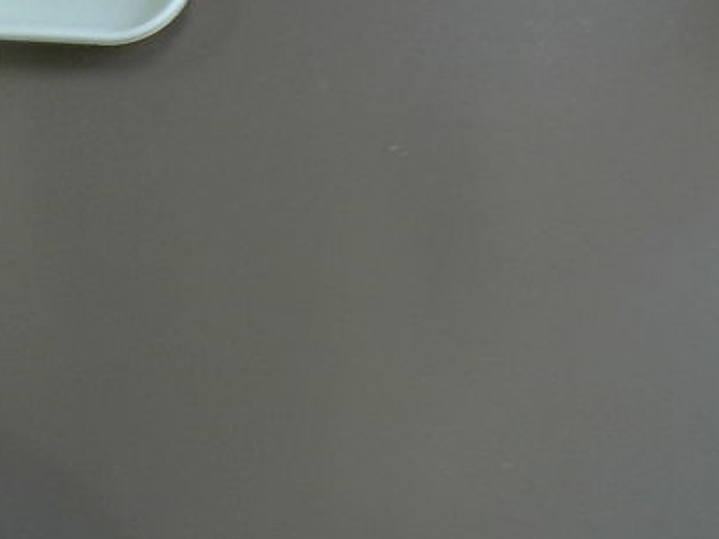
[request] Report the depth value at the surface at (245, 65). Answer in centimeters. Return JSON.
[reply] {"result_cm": 33}
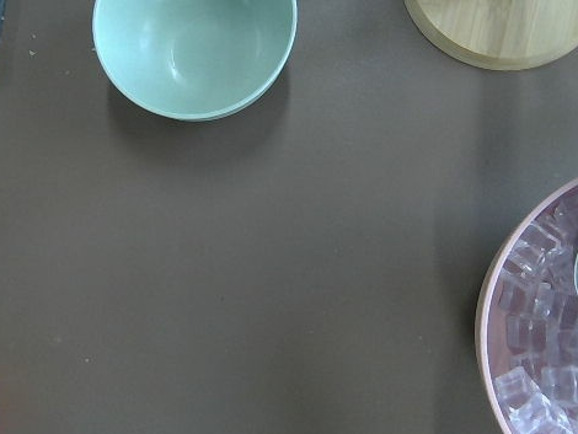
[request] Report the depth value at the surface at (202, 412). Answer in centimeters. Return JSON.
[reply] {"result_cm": 40}
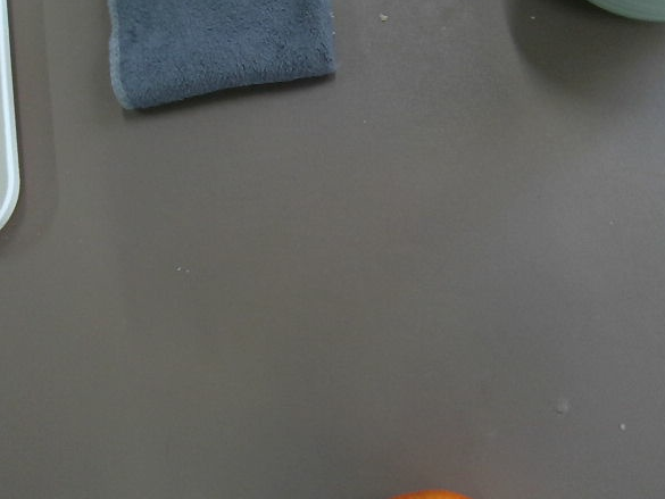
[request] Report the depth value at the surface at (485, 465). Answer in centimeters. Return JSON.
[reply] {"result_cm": 26}
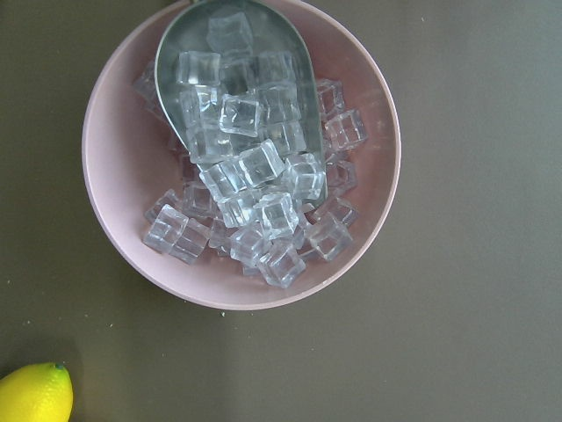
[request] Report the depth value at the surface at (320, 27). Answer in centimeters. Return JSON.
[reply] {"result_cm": 26}
